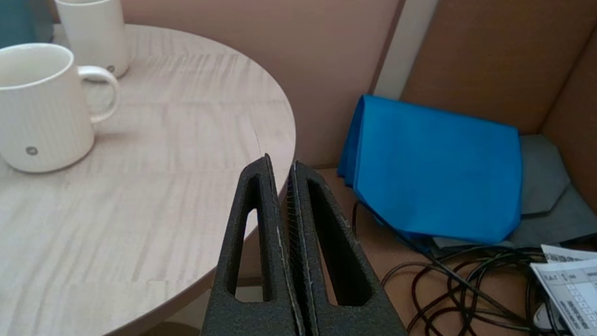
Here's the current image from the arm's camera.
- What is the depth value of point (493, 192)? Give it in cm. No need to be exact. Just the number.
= 71
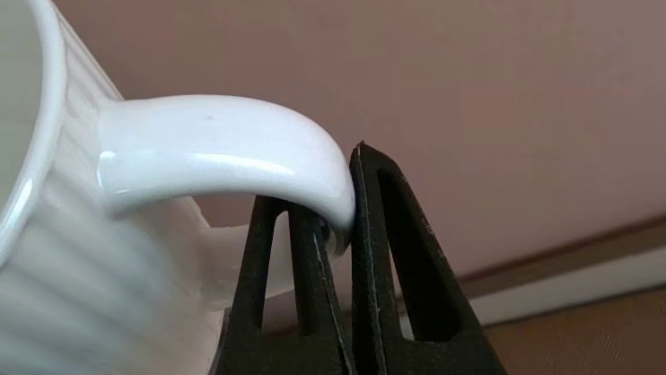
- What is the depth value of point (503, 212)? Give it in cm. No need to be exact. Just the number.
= 41
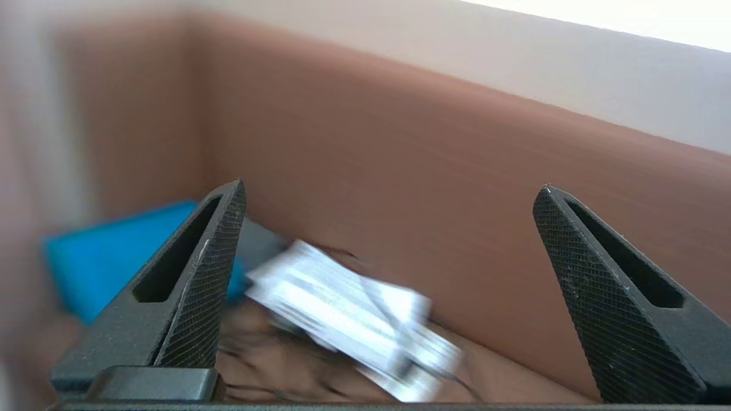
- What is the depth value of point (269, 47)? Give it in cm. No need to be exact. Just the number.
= 62
